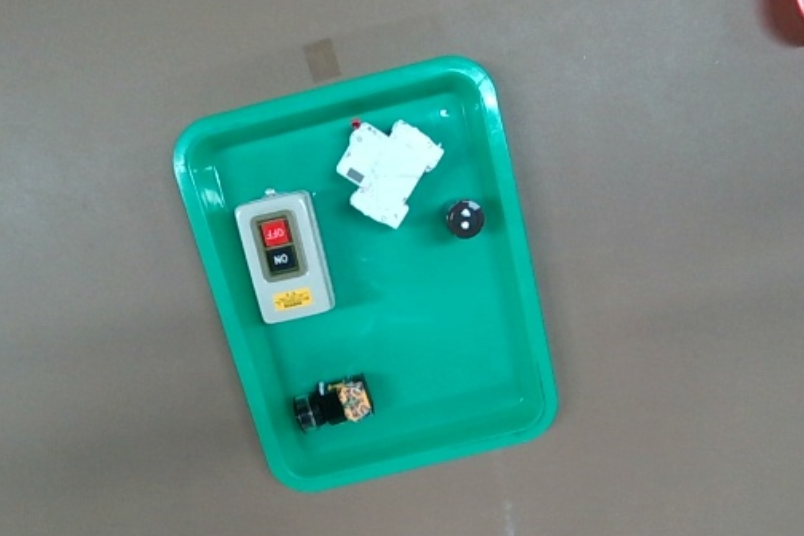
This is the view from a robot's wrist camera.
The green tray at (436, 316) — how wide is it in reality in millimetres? 260 millimeters
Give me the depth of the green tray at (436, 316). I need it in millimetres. 552 millimeters
